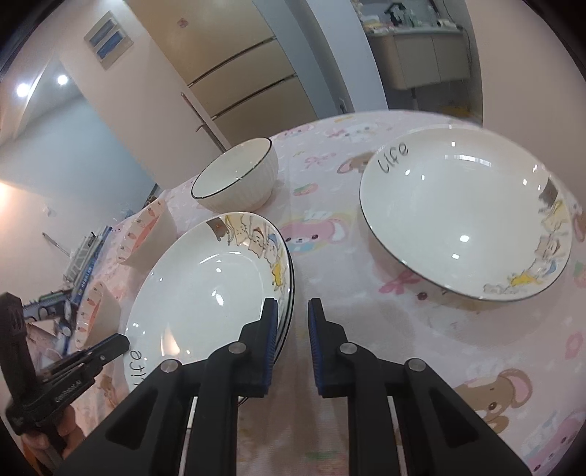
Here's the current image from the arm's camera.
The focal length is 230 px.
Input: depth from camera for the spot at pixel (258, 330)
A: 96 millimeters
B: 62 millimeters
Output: A
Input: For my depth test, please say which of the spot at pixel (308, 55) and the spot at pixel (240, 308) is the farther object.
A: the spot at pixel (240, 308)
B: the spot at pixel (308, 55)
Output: B
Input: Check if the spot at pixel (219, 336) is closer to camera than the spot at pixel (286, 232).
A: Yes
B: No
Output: A
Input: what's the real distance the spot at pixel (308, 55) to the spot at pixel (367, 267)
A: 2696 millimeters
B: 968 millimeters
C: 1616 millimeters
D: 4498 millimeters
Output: C
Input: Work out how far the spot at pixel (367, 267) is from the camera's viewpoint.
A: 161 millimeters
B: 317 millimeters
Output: A
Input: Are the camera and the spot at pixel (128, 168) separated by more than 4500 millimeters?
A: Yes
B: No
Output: B
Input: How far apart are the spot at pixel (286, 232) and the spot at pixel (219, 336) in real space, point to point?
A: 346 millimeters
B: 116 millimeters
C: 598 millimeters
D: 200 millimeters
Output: B
